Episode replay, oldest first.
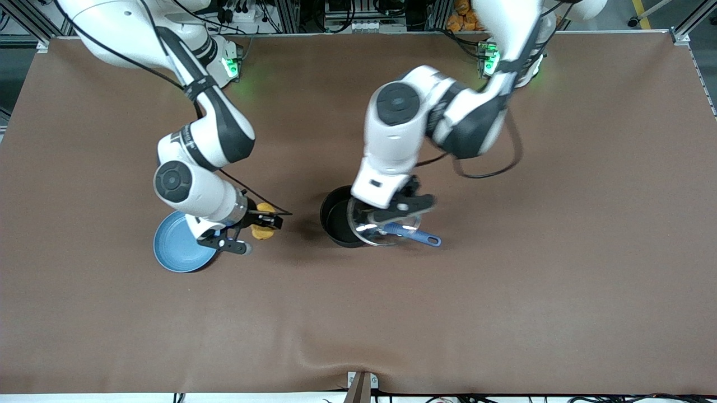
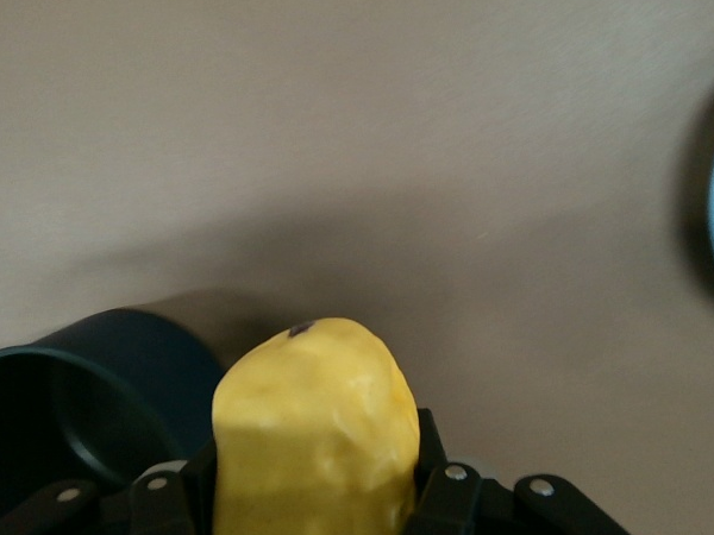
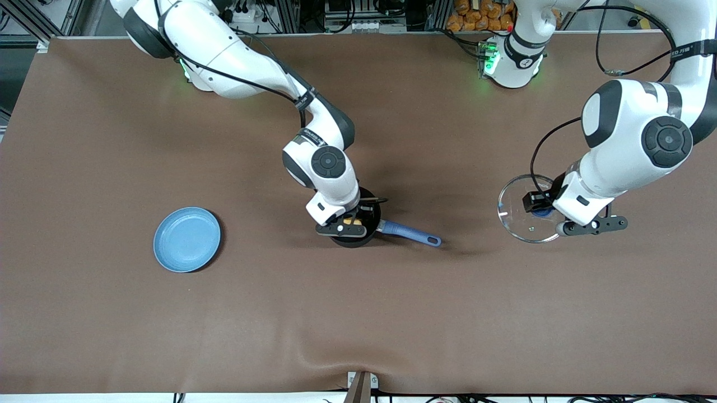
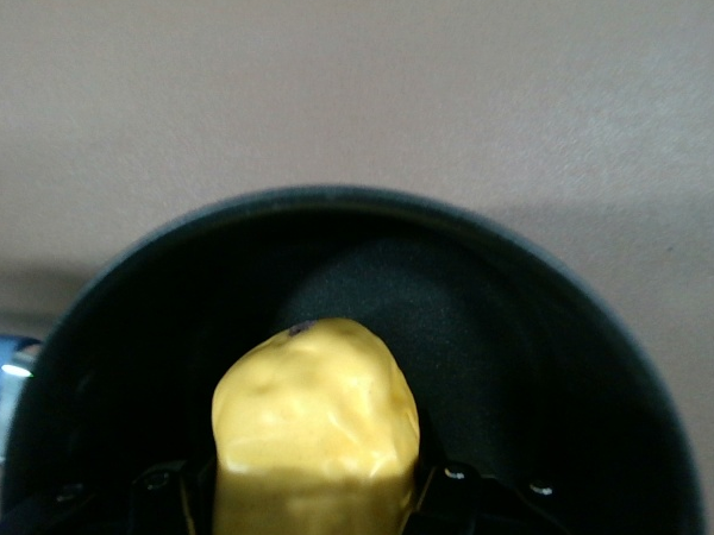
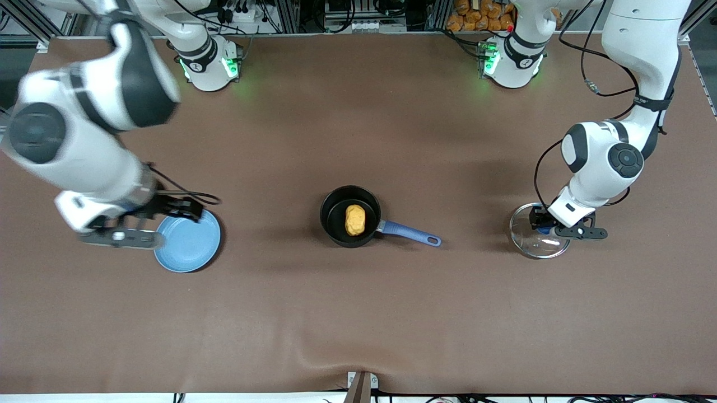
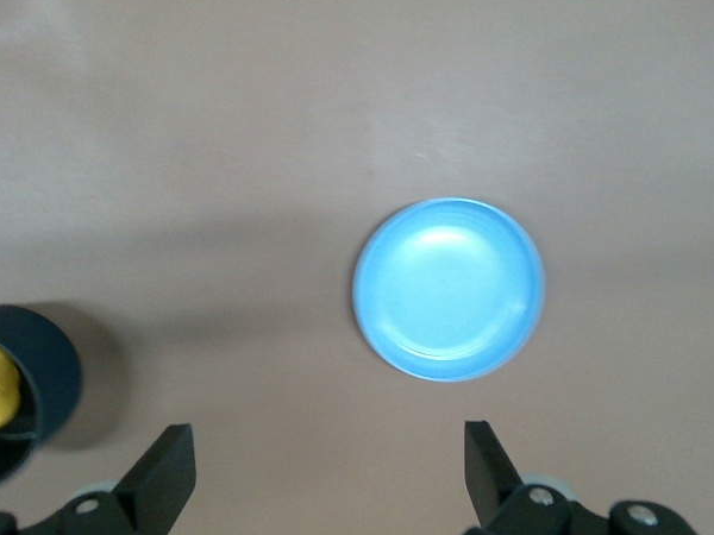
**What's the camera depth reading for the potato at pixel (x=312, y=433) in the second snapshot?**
About 117 mm.

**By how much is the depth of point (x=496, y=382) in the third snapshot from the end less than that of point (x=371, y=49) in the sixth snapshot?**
278 mm.

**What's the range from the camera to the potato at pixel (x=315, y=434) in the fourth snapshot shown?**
About 116 mm.

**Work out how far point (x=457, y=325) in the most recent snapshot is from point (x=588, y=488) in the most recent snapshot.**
About 269 mm.

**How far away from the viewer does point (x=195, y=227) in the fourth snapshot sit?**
About 102 mm.

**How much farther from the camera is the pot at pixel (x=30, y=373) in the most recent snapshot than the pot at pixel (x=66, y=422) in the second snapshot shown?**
59 mm.

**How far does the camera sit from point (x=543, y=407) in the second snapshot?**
About 293 mm.

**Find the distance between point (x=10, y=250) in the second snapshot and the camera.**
About 332 mm.

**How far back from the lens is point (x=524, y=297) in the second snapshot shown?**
About 278 mm.

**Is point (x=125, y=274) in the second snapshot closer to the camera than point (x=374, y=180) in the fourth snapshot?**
No.

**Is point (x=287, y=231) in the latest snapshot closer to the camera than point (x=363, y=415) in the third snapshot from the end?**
No.

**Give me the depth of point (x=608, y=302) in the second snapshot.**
About 270 mm.

